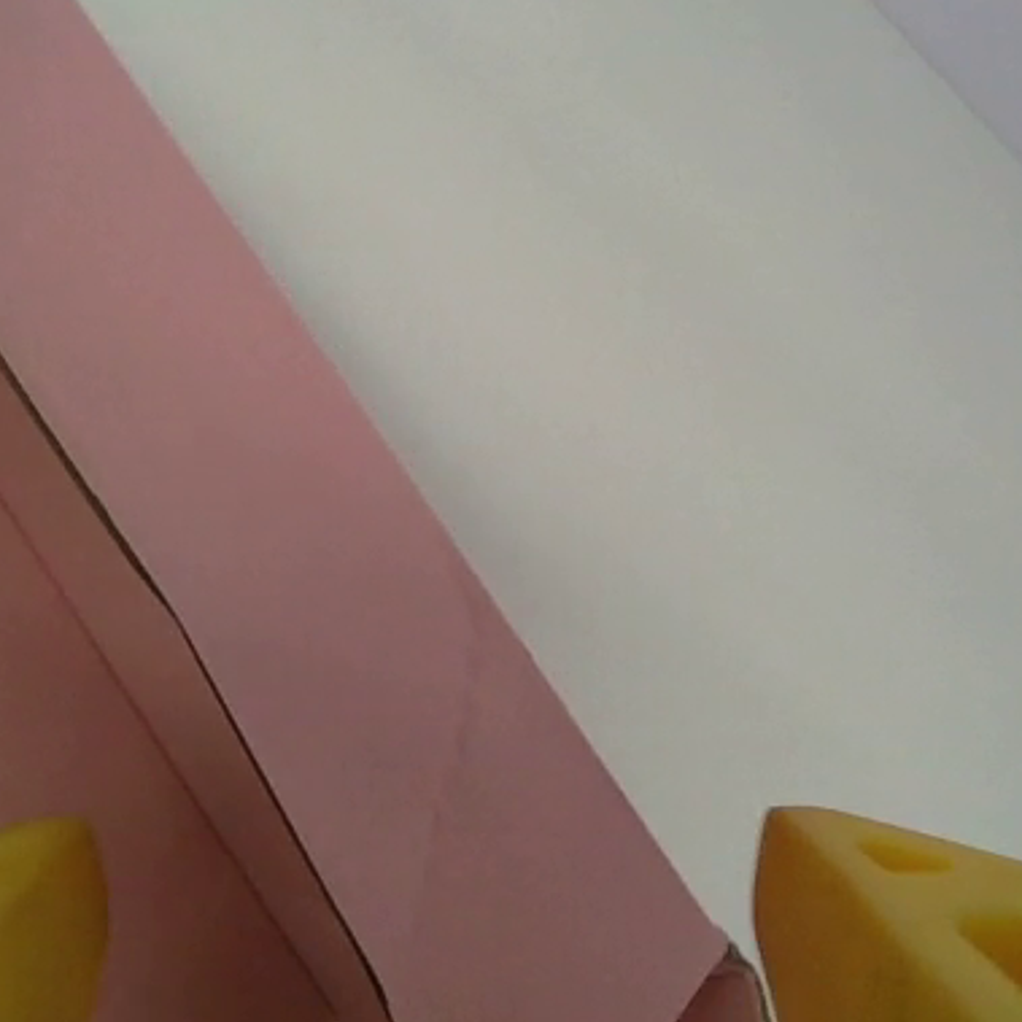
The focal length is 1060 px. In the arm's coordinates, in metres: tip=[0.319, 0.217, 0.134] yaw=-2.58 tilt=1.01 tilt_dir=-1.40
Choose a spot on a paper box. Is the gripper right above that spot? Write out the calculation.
Paper box: at (87, 306)
Going straight down, the gripper lands at: (364, 874)
Offset right in the picture: about -0.034 m
Offset up in the picture: about 0.055 m
Picture right, in the arm's axes = (cos(yaw), sin(yaw)) = (cos(-2.58), sin(-2.58)) = (-0.846, -0.533)
Picture up, in the arm's axes = (-sin(yaw), cos(yaw)) = (0.533, -0.846)
Move = offset right * picture right + offset up * picture up = -0.034 * (-0.846, -0.533) + 0.055 * (0.533, -0.846) = (0.058, -0.028) m
New position = tip + move = (0.319, 0.217) + (0.058, -0.028) = (0.377, 0.189) m
Length of the move = sqrt(0.058^2 + (-0.028)^2) = 0.064 m
Lined up (within 0.02 m)? 0.064 >= 0.02, so no
